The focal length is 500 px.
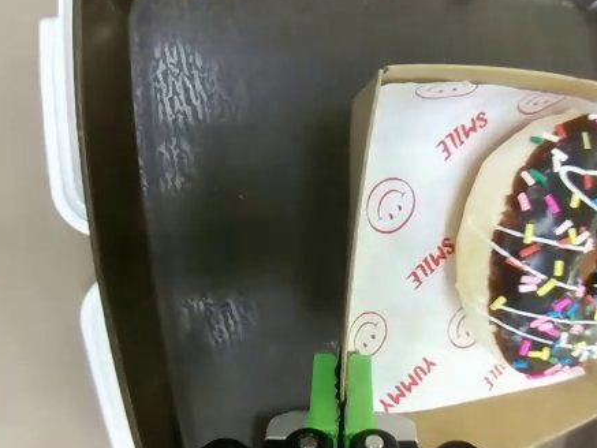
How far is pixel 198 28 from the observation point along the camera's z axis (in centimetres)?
17.6

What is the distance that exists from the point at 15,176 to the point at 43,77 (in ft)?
0.27

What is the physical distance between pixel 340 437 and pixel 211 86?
0.14 meters

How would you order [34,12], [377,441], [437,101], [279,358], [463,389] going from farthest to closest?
[34,12] → [279,358] → [463,389] → [437,101] → [377,441]

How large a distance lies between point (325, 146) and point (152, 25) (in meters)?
0.09

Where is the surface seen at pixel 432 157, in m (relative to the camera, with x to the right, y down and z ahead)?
(0.041, -0.020, 0.147)

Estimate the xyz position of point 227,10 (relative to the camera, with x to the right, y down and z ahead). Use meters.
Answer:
(-0.027, -0.081, 0.176)

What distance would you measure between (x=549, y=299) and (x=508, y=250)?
19 mm

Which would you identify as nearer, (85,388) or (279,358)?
(279,358)

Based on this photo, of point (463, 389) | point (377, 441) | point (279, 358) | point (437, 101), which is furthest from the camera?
point (279, 358)

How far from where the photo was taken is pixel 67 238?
363 millimetres

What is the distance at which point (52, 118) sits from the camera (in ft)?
1.09

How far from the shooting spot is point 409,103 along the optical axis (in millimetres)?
142

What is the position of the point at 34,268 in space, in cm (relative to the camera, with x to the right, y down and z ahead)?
(-21.2, 3.4, 36.2)

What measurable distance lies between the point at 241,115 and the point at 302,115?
0.03 metres

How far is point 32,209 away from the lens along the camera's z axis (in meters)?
0.35

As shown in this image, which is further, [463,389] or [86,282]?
[86,282]

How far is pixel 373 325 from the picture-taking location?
0.16m

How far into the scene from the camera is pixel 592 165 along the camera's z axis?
0.12 meters

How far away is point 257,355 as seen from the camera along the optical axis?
212 mm

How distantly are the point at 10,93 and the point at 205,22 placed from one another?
0.25 metres

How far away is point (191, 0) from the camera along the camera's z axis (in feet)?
0.56

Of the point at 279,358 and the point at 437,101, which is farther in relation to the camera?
the point at 279,358
